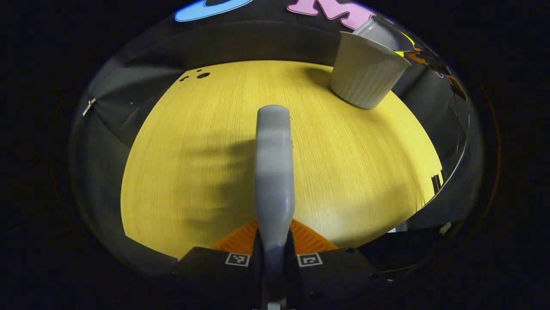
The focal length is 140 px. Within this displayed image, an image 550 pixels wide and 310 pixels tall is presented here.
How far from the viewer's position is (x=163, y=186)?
0.192 meters

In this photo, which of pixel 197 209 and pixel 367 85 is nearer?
pixel 197 209

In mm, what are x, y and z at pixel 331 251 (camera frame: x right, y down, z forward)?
(38, 71, 65)

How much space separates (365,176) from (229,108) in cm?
34.3

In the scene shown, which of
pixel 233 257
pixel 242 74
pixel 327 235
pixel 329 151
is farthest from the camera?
pixel 242 74

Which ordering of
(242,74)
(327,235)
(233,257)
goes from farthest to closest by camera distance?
(242,74)
(327,235)
(233,257)

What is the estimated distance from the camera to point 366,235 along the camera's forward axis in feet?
0.533

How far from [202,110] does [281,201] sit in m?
0.322

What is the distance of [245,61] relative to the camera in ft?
1.589

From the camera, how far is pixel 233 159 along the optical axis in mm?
231

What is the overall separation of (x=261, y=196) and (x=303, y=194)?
12.6 centimetres

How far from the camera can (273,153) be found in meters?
0.106

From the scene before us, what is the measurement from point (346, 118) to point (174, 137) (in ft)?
1.360

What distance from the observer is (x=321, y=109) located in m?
0.311

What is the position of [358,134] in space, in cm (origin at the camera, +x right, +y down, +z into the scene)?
(19.8, -6.2, 27.5)

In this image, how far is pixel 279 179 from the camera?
0.100m

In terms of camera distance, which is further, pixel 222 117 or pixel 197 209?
pixel 222 117

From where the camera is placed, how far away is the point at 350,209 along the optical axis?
7.50 inches

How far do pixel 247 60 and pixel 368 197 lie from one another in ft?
2.376

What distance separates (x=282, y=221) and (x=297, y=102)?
1.027 ft

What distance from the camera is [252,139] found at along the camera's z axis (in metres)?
0.254

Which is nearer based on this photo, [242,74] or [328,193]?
[328,193]

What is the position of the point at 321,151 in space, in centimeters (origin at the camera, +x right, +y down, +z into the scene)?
(8.9, -1.2, 24.7)
